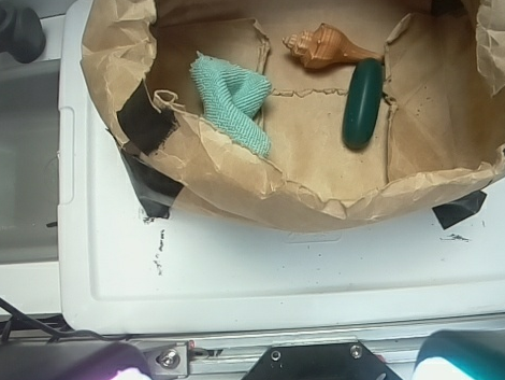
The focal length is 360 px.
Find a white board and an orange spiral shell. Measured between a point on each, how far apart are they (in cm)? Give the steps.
White board: at (311, 267), depth ≈ 27.7 cm
Orange spiral shell: at (326, 47), depth ≈ 26.5 cm
Difference in the image plane ≈ 16.8 cm
Depth difference = 27.7 − 26.5 = 1.2 cm
Distance = √(difference in the image plane² + depth difference²) = √(16.8² + 1.2²) = 16.8 cm
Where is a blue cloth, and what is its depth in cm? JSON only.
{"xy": [231, 98], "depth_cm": 23.8}
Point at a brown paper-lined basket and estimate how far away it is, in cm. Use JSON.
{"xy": [300, 197], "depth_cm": 15.5}
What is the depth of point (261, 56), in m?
0.28
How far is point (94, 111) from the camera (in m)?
0.29
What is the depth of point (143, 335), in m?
0.28
